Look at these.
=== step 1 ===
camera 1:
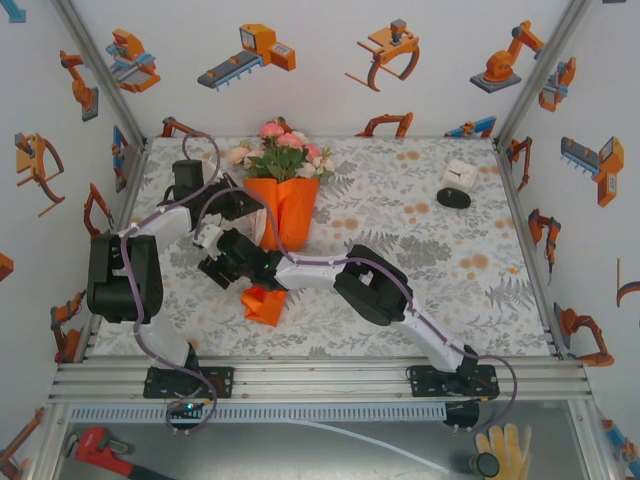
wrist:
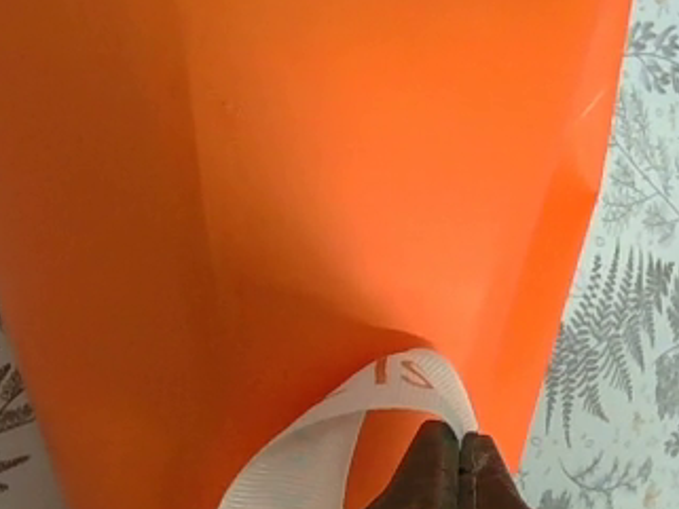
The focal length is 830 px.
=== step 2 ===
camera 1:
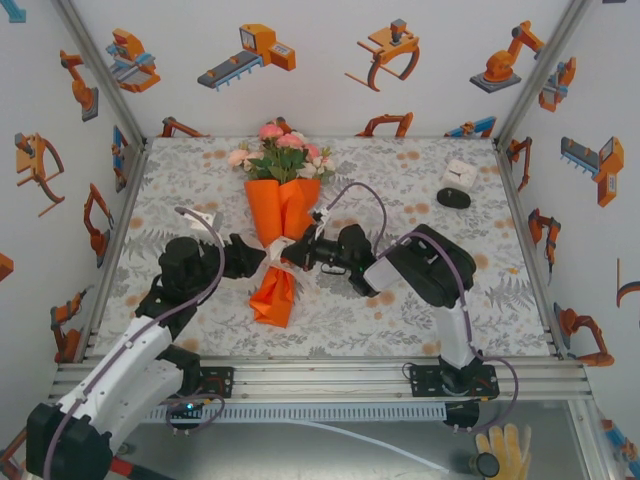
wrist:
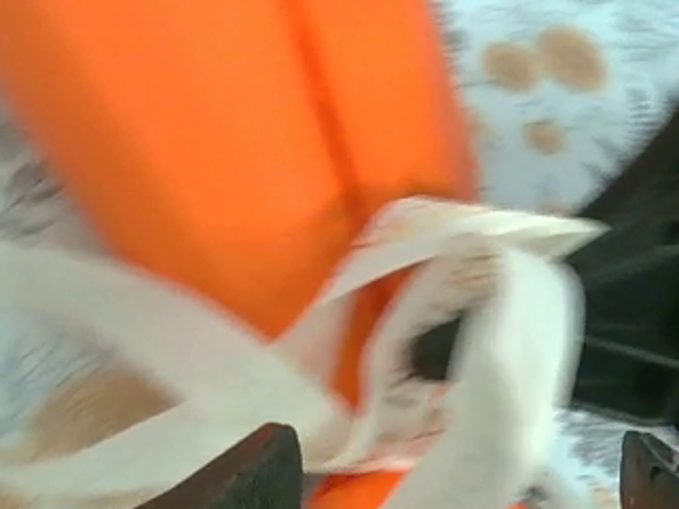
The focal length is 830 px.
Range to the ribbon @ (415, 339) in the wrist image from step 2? About 0.227 m
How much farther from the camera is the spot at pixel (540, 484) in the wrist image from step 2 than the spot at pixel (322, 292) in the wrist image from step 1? 0.170 m
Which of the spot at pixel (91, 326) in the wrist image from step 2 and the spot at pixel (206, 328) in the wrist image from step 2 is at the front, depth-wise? The spot at pixel (206, 328) in the wrist image from step 2
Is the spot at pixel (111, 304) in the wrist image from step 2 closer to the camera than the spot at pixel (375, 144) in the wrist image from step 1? No
